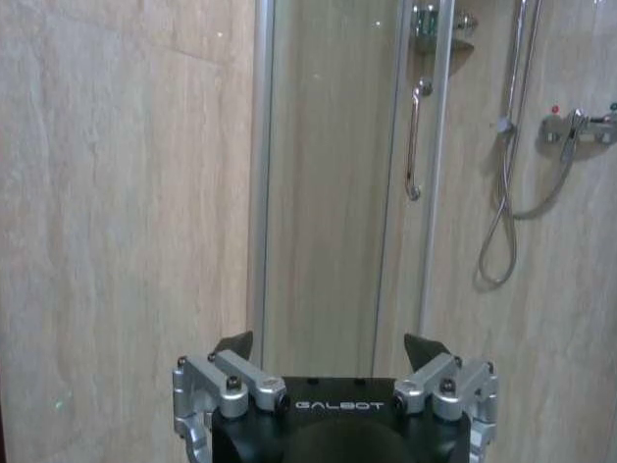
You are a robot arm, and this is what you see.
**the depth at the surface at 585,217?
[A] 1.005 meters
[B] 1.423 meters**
[A]

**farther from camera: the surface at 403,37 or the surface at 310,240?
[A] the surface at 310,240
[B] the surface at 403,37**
[A]

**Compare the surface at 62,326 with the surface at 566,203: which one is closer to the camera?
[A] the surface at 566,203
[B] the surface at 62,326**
[B]

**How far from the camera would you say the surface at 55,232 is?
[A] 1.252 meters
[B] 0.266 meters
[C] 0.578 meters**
[C]

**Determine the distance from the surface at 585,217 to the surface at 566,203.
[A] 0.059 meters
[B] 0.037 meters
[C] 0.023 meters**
[A]

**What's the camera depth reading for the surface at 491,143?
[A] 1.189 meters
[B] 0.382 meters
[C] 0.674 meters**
[A]

